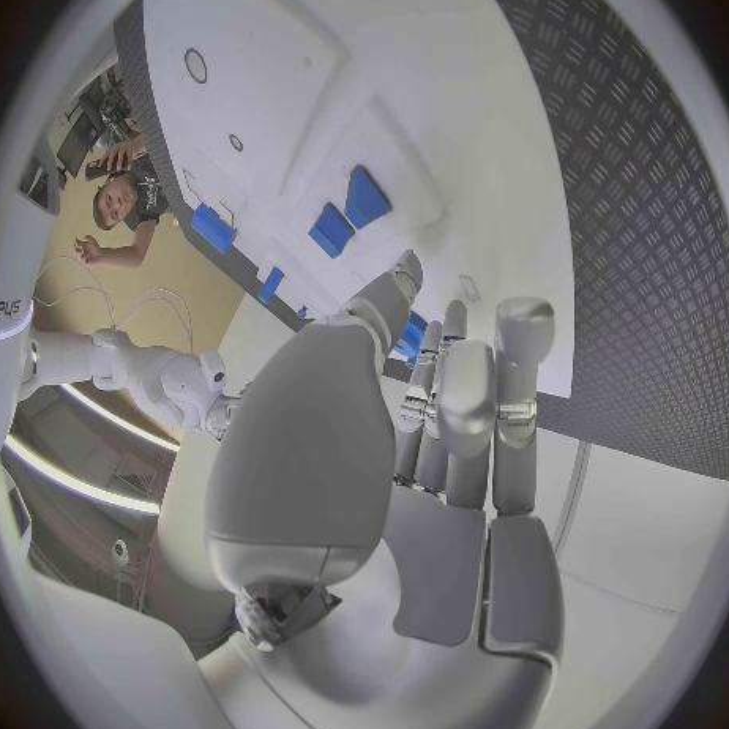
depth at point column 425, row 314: 0.179 meters
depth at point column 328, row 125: 0.076 meters
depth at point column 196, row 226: 0.210 meters
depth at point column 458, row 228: 0.093 meters
